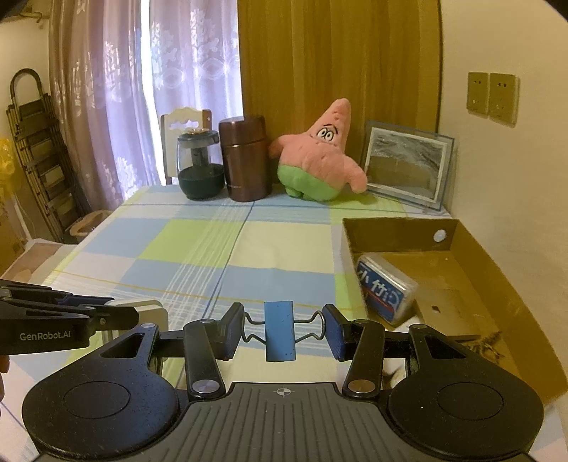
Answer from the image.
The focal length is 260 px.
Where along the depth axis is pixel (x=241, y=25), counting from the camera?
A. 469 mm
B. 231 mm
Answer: A
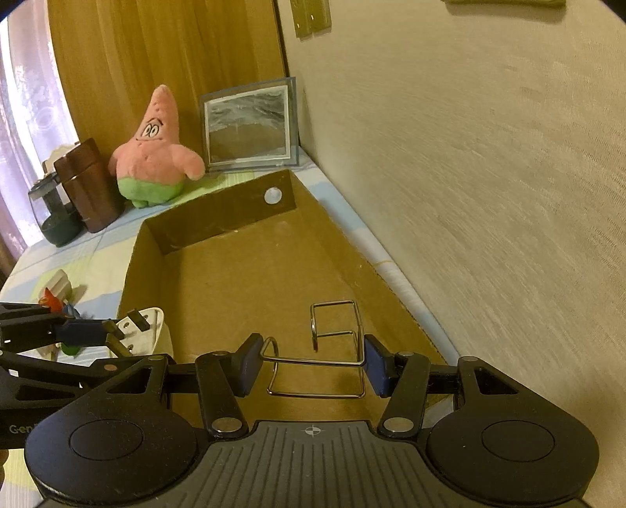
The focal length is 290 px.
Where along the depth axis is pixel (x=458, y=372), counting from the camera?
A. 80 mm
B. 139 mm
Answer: A
